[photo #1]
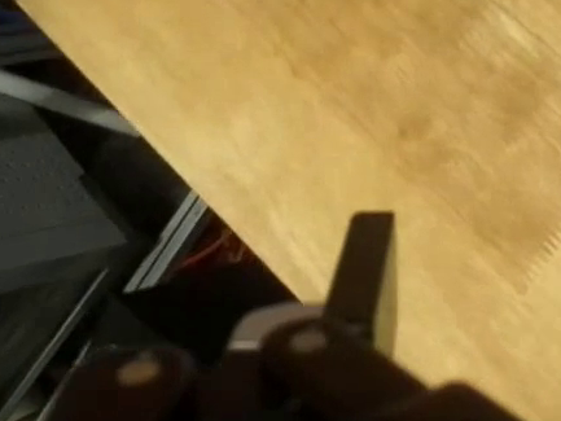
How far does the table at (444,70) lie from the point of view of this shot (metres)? 0.363
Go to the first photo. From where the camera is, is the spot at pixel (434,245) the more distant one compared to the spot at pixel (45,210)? Nope.
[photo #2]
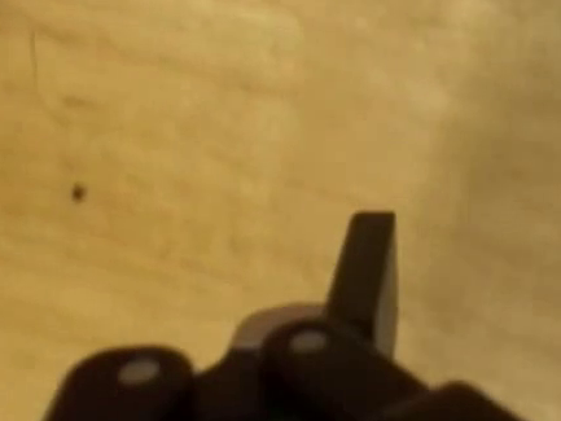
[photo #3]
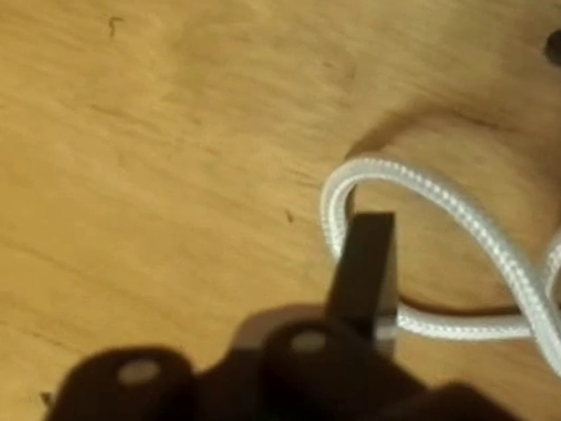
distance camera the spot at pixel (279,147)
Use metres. 0.250
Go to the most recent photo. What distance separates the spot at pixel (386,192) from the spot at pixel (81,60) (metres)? 0.086
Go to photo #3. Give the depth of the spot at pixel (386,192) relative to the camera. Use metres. 0.246
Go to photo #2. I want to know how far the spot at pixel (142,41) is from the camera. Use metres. 0.260
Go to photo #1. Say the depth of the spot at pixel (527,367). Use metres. 0.361
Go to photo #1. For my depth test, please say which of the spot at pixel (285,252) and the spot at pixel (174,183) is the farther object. spot at pixel (174,183)
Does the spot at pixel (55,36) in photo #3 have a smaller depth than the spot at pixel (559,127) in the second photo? Nope.
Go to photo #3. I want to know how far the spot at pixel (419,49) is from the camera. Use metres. 0.229
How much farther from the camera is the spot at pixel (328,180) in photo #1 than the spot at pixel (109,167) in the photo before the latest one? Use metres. 0.128
